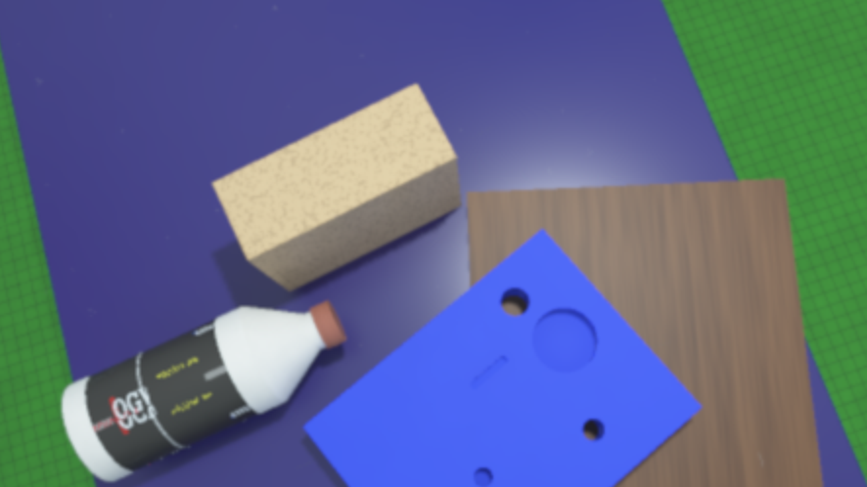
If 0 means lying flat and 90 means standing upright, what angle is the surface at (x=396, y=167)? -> roughly 0°
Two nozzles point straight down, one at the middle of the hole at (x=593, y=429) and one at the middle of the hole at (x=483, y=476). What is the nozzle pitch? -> roughly 0.078 metres
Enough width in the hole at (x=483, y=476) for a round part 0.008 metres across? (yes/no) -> yes
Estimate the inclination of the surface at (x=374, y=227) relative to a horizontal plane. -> roughly 90°
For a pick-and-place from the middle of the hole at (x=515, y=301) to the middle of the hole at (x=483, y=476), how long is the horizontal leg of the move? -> roughly 0.117 metres
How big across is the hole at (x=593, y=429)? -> roughly 0.015 metres
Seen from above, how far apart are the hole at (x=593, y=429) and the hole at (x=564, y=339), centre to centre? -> roughly 0.062 metres
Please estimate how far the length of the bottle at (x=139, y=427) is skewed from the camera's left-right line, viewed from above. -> roughly 24°
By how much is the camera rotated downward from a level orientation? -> roughly 76°
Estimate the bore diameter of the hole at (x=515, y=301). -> roughly 0.020 metres
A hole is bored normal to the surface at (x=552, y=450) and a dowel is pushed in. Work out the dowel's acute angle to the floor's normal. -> roughly 0°
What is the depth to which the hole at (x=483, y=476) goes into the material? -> roughly 0.011 metres
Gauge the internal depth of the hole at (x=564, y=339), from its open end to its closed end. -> roughly 0.011 metres
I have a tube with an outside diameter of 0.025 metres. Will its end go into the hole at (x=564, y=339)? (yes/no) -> yes
